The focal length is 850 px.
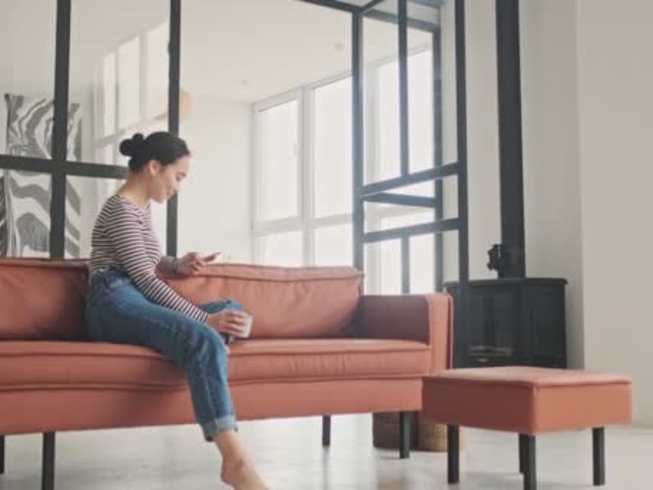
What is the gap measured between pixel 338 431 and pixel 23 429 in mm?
1957

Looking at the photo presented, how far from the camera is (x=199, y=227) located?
9613 millimetres

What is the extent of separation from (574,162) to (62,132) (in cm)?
302

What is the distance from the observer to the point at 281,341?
307 centimetres

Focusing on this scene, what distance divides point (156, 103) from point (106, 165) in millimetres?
504

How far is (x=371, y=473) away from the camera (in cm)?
288

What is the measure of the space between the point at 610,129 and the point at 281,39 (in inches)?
153

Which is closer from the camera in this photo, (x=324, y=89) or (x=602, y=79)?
(x=602, y=79)

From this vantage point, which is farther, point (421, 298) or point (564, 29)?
point (564, 29)

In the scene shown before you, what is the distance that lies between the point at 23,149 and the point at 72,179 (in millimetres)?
291

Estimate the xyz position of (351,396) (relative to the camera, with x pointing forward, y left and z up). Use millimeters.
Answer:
(3007, -89, -537)

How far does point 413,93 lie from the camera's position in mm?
5386

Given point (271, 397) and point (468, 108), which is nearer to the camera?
point (271, 397)

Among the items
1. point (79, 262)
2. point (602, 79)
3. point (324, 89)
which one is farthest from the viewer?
point (324, 89)

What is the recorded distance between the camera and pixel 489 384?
8.40 feet

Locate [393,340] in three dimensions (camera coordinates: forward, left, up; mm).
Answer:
(3282, -259, -370)

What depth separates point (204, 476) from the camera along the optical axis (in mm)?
2936

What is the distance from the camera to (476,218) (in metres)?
5.84

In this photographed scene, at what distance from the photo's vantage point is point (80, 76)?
4752mm

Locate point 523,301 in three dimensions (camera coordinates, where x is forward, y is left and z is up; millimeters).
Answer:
(4678, -1098, -316)

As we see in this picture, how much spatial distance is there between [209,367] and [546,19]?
12.9 ft

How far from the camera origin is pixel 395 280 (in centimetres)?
571

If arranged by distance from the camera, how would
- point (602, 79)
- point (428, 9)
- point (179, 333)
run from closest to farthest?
point (179, 333), point (602, 79), point (428, 9)
